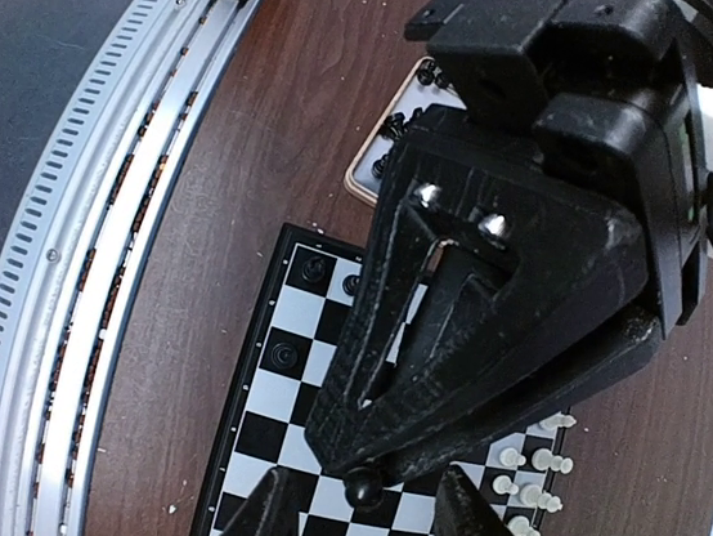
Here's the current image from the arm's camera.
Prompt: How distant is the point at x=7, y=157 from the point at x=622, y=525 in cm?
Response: ~69.5 cm

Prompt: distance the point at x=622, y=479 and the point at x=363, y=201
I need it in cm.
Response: ~38.2 cm

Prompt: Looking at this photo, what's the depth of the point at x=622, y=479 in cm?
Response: ~35.7 cm

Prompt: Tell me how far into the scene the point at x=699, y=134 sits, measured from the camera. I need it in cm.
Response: ~6.2 cm

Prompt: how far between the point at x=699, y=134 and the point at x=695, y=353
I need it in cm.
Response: ~50.7 cm

